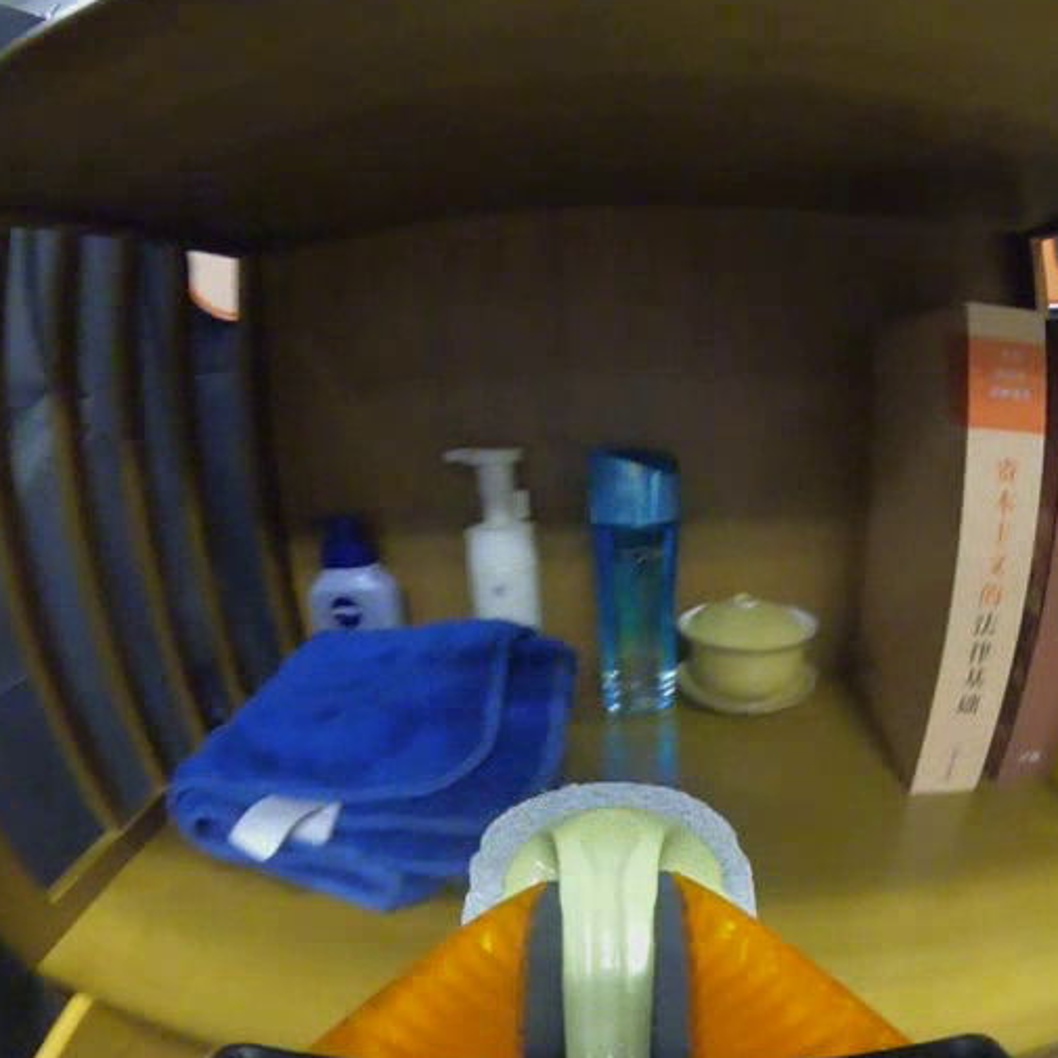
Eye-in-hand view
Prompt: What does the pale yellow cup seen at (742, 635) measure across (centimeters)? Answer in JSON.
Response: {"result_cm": 8.2}

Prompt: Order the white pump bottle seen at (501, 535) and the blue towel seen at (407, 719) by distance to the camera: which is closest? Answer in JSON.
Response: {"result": "blue towel"}

